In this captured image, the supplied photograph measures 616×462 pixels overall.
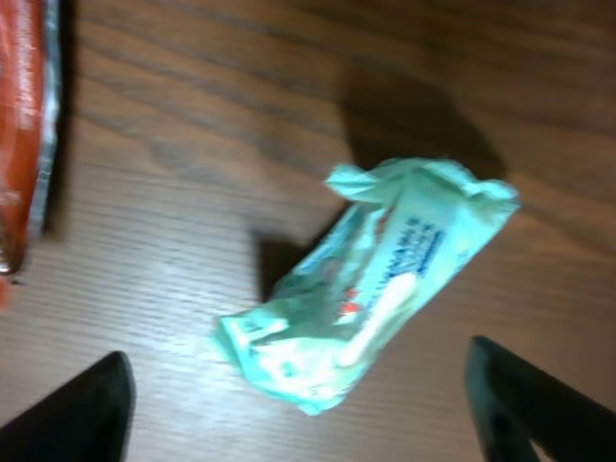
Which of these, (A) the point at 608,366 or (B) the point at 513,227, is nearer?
(B) the point at 513,227

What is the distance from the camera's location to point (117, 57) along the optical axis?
0.512ft

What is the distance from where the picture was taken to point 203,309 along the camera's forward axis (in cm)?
18.6

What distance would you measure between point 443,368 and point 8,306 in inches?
8.02

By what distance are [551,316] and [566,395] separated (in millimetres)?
149

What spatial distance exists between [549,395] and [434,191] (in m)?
0.08

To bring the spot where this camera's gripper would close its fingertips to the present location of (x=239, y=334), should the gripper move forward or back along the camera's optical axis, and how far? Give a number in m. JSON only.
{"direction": "forward", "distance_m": 0.052}

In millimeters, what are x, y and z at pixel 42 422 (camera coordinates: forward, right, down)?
(63, -42, 30)

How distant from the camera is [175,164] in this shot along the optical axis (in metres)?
0.17

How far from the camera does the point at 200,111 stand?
0.535ft

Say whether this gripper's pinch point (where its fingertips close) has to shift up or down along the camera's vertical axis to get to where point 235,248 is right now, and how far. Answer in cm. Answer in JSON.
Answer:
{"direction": "up", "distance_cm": 2.7}

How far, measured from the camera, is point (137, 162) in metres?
0.17

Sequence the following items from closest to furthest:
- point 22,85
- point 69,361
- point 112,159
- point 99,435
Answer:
1. point 99,435
2. point 22,85
3. point 112,159
4. point 69,361

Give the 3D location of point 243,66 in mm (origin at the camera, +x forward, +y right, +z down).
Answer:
(160, -25, -64)

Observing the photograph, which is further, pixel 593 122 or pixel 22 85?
pixel 593 122

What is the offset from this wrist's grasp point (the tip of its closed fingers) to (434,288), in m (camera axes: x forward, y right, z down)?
(0.055, 0.049, -0.014)

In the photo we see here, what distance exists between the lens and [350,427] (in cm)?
20.8

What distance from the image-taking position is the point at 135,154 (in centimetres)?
16.6

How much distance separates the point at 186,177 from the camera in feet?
0.56

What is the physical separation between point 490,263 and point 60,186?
0.616ft

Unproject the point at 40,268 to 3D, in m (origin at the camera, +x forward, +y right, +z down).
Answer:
(0.177, -0.118, 0.017)

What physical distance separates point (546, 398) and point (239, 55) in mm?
146

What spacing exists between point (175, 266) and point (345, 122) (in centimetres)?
9.5

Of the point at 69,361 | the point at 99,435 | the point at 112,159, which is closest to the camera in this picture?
the point at 99,435

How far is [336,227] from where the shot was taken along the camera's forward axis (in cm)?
17.1

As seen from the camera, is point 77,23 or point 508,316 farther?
point 508,316

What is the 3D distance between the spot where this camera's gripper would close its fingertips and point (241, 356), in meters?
0.06
